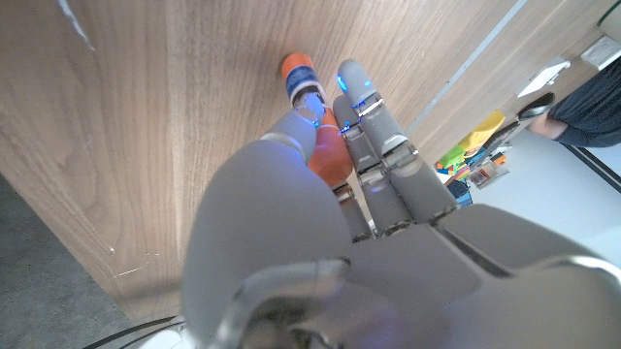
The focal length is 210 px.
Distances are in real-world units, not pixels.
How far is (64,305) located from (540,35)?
1.274 m

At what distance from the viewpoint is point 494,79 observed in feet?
1.211

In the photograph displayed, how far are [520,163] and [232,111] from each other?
7.285 feet

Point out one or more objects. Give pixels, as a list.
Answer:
- orange glue stick (332, 157)

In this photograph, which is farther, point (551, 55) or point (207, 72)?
point (551, 55)

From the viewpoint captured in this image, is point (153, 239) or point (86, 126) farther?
point (153, 239)

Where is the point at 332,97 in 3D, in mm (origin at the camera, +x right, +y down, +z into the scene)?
(23, -90, 239)

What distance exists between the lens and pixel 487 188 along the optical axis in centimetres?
189.2

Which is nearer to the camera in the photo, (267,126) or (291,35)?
(291,35)

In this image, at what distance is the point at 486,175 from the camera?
5.552 ft

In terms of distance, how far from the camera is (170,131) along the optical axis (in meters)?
0.188

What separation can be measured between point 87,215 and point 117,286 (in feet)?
0.708

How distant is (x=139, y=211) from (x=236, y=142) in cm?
13.8

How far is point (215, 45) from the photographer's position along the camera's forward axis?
0.153 metres

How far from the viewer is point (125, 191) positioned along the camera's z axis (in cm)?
21.8

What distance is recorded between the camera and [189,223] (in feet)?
1.017

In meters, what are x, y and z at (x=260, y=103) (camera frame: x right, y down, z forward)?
(-0.049, -0.072, 0.205)

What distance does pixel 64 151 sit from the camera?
16.5 centimetres
